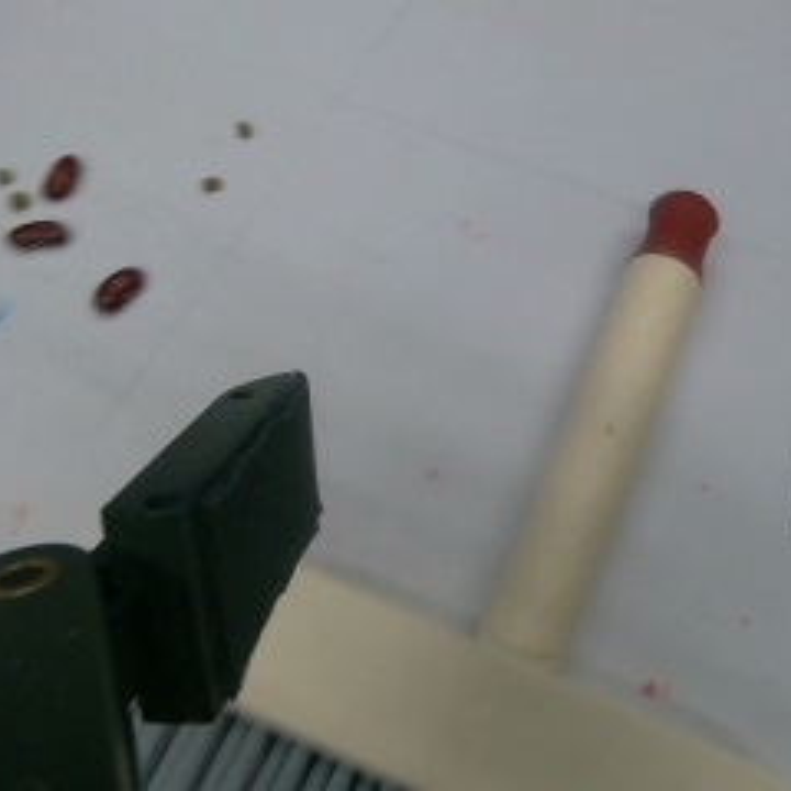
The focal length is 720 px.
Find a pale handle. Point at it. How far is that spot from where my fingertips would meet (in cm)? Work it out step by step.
Where the fingertips would meet: pixel (559, 436), depth ≈ 11.2 cm
Pale handle: pixel (598, 436), depth ≈ 18.7 cm
Ahead = object depth - fingertip depth = 18.7 - 11.2 = 7.5 cm
Right of the fingertips ≈ 1.6 cm
Down from the fingertips ≈ 0.4 cm
Total distance = √(ahead² + right² + down²) = √(7.5² + 1.6² + 0.4²) = 7.7 cm
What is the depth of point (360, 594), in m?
0.15
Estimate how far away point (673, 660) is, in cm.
17.4
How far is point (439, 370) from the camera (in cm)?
20.3
